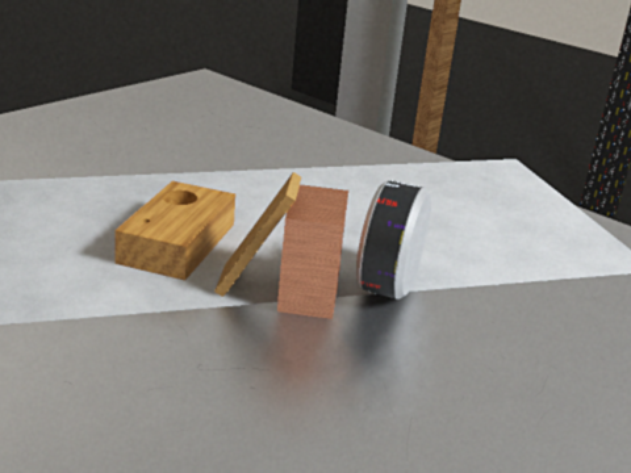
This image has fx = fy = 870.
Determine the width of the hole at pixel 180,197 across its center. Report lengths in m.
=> 0.03 metres
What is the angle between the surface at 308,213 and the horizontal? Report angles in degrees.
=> 0 degrees
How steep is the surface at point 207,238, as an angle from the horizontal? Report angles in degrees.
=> 90 degrees
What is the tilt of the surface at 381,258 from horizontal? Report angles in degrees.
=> 84 degrees
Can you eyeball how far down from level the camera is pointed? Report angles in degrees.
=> 27 degrees
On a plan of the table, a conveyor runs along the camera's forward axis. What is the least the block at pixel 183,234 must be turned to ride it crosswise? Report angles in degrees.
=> 74 degrees
